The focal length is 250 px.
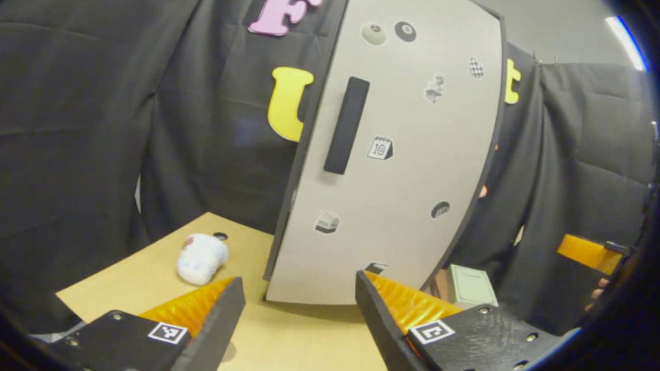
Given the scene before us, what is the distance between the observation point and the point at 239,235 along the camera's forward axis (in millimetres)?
981

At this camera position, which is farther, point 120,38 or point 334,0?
point 334,0

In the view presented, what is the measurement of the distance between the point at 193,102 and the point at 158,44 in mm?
413

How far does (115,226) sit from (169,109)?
74.4cm

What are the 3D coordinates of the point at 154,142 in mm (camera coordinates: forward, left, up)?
(949, 870, 223)

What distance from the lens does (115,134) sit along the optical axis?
0.72 metres

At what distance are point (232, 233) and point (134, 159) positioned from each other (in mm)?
639

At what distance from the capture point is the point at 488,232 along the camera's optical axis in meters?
1.06

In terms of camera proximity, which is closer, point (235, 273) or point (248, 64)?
point (235, 273)

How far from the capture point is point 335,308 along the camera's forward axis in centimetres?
68.2

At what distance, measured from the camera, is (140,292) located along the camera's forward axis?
444 mm

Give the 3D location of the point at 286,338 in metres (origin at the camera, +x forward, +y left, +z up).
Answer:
(0.507, 0.093, -0.464)

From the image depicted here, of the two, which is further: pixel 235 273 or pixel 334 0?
pixel 334 0

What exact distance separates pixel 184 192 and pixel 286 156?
57.1 centimetres

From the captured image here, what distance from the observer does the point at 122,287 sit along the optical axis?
41.6cm

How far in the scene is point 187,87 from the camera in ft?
2.98

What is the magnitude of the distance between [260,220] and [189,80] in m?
0.85

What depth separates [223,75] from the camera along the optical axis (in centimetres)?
92.6

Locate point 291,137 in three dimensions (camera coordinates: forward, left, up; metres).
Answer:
(0.981, 0.162, 0.230)

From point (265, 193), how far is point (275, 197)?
0.05 metres

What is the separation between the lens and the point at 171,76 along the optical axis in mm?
889
